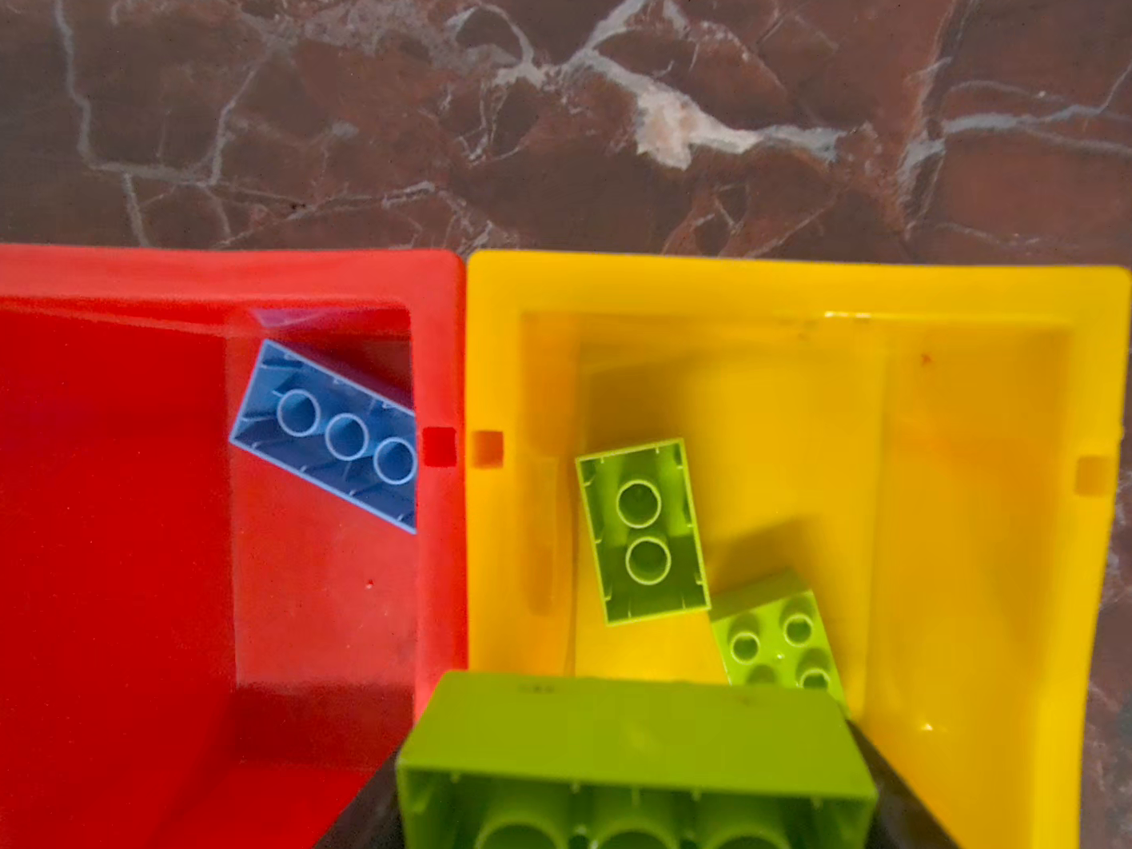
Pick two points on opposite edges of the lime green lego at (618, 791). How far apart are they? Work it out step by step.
Real span ~ 5.7 cm
Endpoints: (397, 791), (877, 791)
Span in the image = 877 - 397 = 480 px
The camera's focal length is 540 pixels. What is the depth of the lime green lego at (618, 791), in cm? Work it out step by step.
Depth = focal length * real span / span in the image = 540 * 5.7 / 480 = 6.4 cm
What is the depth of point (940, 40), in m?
0.165
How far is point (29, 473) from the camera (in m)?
0.128
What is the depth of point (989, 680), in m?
0.118
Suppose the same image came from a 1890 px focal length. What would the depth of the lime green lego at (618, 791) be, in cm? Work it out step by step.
Depth = focal length * real span / span in the image = 1890 * 5.7 / 480 = 22.4 cm
